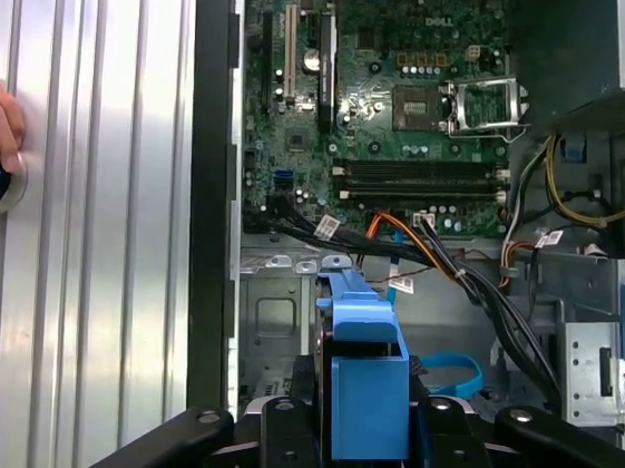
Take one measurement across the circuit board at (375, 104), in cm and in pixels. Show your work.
Actual span ≈ 20.2 cm
Edge pixels: (372, 213), (379, 1)
Span in pixels = √((379 − 372)² + (213 − 1)²) = 212 px
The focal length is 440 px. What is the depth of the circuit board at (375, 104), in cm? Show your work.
Depth = focal length × actual span / span in pixels = 440 × 20.2 / 212 = 41.9 cm
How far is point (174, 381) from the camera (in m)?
0.411
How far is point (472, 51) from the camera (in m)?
0.408
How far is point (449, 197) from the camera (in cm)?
40.0
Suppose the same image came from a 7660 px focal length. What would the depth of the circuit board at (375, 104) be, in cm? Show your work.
Depth = focal length × actual span / span in pixels = 7660 × 20.2 / 212 = 729.9 cm
